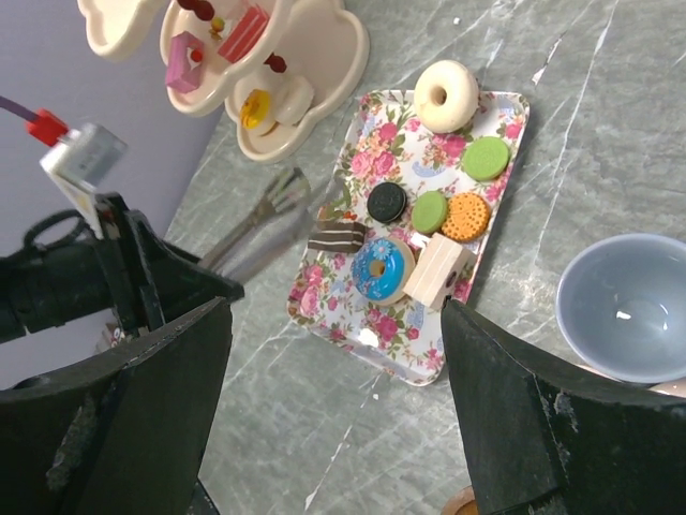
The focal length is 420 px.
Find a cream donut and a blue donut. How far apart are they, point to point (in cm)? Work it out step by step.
Cream donut: pixel (446, 90), depth ≈ 41.6 cm
Blue donut: pixel (377, 287), depth ≈ 42.0 cm
Gap across the image ≈ 20.6 cm
Depth gap = 42.0 - 41.6 = 0.4 cm
Straight-line distance = √(gap across the image² + depth gap²) = √(20.6² + 0.4²) = 20.6 cm
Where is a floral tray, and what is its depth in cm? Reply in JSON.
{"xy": [389, 147], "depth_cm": 49.3}
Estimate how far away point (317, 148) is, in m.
0.570
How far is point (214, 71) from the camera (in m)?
0.518
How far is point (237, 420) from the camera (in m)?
0.544
